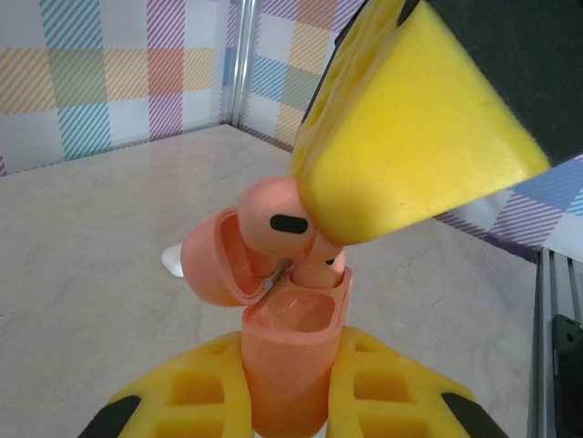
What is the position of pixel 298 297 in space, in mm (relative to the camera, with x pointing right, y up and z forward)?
(3, -18, 85)

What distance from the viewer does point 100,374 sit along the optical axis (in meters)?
0.301

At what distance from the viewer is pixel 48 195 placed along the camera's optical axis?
49.7 centimetres

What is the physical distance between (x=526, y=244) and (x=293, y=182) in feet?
2.486

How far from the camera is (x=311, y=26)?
74.9 centimetres

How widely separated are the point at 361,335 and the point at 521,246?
2.416 ft

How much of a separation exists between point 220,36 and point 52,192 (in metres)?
0.500

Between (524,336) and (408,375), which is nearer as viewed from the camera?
(408,375)

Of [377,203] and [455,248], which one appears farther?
[455,248]

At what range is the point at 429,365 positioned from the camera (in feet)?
1.236

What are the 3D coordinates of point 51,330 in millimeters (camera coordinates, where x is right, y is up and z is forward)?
(-216, -102, 326)

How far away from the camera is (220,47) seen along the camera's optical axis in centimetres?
80.1

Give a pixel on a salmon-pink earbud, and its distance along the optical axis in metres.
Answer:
(276, 219), 0.061 metres

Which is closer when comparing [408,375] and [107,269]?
[408,375]

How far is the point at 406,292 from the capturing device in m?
0.471

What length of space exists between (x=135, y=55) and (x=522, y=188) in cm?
73.6

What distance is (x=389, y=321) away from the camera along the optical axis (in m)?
0.421

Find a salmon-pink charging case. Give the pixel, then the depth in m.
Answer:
(290,351), 0.065 m

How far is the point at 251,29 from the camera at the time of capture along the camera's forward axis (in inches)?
31.68
